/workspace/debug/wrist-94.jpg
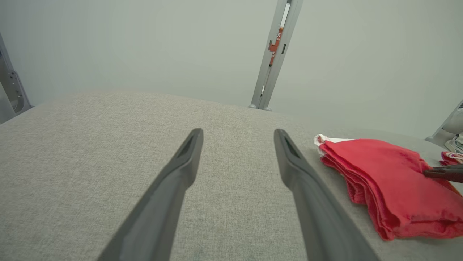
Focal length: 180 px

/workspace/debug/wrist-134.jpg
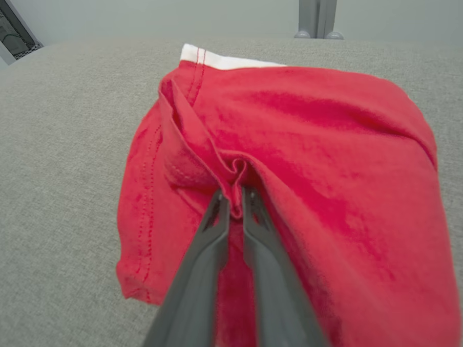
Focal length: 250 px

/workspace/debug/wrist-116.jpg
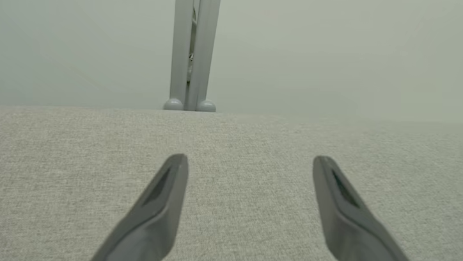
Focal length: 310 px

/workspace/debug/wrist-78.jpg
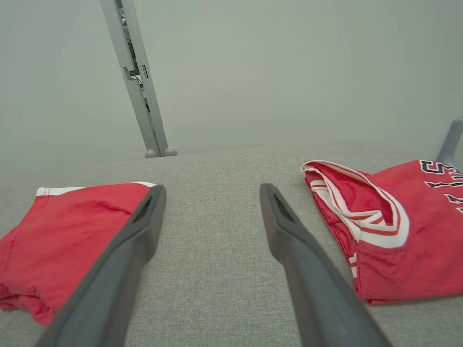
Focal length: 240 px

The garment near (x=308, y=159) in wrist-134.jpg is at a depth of 0.117 meters.
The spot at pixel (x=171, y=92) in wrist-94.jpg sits 0.737 meters from the camera.
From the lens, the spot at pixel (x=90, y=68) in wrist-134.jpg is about 0.329 meters away.
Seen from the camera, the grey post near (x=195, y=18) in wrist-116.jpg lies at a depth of 0.599 meters.
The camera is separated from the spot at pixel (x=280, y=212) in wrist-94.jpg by 0.204 meters.
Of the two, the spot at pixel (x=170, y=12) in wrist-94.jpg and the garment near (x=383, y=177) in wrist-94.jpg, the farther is the spot at pixel (x=170, y=12) in wrist-94.jpg.
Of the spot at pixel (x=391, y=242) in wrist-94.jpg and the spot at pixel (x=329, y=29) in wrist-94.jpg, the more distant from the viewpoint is the spot at pixel (x=329, y=29) in wrist-94.jpg.
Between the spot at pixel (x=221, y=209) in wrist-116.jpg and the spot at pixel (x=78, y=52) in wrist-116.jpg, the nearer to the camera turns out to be the spot at pixel (x=221, y=209) in wrist-116.jpg.
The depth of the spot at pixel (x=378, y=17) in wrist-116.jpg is 0.690 meters.
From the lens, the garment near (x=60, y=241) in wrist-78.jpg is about 0.219 meters away.
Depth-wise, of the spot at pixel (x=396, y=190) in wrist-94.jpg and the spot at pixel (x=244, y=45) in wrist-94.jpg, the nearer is the spot at pixel (x=396, y=190) in wrist-94.jpg.
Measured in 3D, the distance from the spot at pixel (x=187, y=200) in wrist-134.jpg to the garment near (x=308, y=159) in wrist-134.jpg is 0.059 meters.
